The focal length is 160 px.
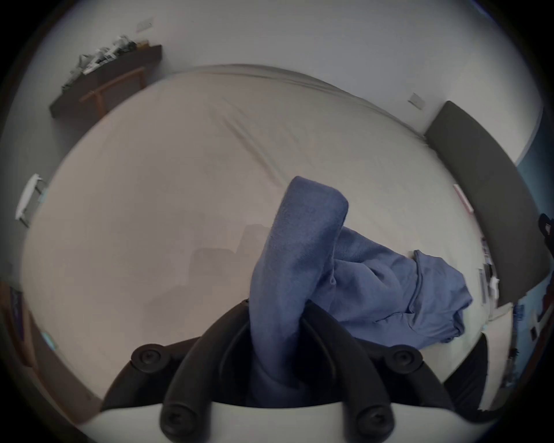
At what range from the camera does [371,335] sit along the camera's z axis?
0.146 metres

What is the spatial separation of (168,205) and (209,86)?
0.565m

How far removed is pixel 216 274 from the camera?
164 mm

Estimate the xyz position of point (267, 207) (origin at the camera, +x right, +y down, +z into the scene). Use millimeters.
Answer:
(-14, -20, 220)

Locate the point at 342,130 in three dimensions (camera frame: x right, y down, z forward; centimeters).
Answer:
(19.3, -27.3, 41.6)

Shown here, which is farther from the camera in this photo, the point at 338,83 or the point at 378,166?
the point at 338,83

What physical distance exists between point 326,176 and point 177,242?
0.258 meters

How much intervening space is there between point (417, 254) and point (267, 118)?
1.456 feet

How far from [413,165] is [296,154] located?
0.515 m

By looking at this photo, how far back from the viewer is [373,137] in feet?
1.540

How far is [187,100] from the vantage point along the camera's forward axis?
0.357 m

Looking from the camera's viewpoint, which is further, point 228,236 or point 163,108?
point 163,108

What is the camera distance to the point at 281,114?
0.384 meters

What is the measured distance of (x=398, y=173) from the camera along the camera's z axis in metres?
0.376

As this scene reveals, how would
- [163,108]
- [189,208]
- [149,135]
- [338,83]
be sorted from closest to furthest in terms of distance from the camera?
[189,208] → [149,135] → [163,108] → [338,83]

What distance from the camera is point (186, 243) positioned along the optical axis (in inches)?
6.78

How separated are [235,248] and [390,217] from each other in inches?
11.04

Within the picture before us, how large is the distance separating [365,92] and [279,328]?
144.5cm

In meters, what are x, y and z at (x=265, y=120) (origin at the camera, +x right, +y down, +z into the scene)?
(-0.029, -0.243, 0.345)

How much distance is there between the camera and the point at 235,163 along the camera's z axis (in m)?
0.250

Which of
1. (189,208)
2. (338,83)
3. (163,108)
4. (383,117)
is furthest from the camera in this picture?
(338,83)

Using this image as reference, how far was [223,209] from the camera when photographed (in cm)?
20.5

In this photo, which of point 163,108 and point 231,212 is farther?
point 163,108
